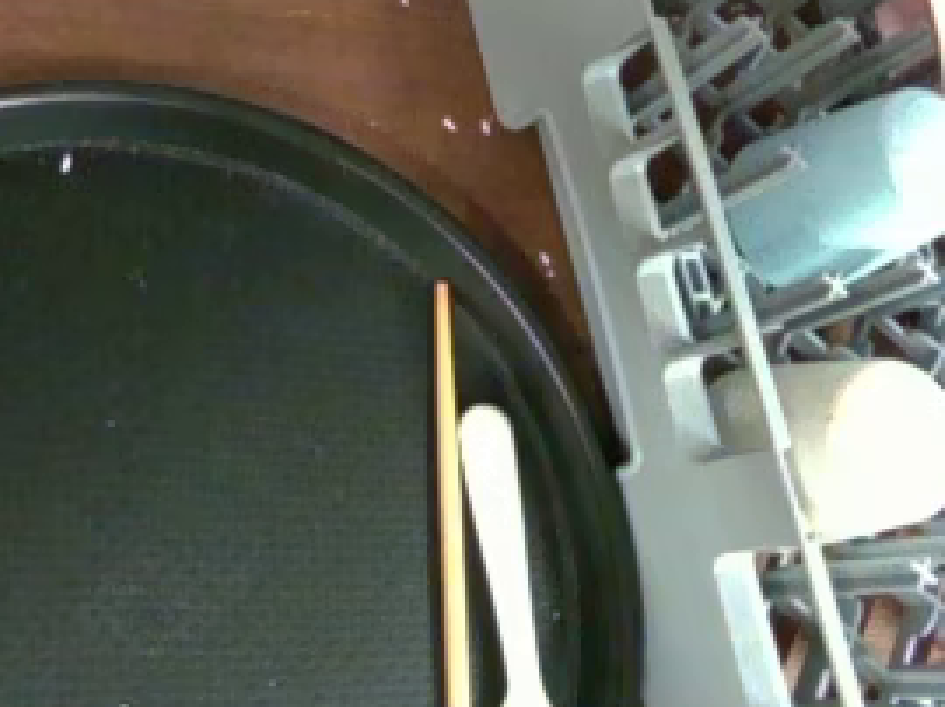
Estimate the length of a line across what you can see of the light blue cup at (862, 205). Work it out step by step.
Real size ≈ 6.3 cm
Edges: (828, 117), (884, 261)
Apparent size = √((884 - 828)² + (261 - 117)²) = 155 px
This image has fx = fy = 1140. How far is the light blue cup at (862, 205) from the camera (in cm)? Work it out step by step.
Distance from the camera = focal length × real size / apparent size = 1140 × 6.3 / 155 = 46.3 cm
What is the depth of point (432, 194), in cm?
47.2
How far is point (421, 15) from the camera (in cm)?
49.8
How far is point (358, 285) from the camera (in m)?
0.441
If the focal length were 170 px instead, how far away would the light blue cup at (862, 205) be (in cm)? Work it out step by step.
Distance from the camera = focal length × real size / apparent size = 170 × 6.3 / 155 = 6.9 cm
